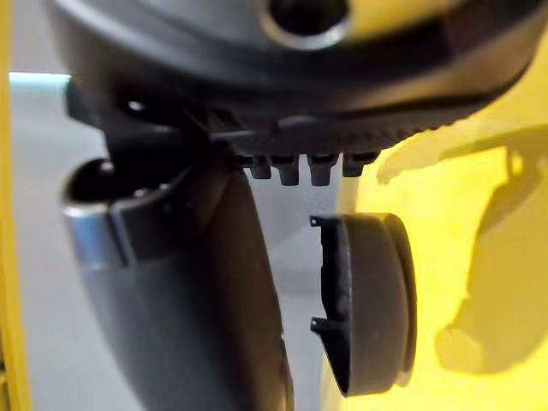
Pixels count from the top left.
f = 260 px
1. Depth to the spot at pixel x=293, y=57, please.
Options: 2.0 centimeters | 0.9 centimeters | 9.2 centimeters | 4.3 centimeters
4.3 centimeters
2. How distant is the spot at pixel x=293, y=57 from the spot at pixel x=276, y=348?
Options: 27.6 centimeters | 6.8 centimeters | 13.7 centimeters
6.8 centimeters
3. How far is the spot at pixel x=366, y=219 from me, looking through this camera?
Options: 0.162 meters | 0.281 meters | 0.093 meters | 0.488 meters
0.162 meters
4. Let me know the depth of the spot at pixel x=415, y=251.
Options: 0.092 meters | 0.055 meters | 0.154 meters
0.154 meters
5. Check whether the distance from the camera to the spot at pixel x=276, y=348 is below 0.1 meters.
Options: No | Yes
Yes
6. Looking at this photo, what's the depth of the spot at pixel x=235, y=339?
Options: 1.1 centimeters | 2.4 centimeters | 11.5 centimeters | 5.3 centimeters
5.3 centimeters
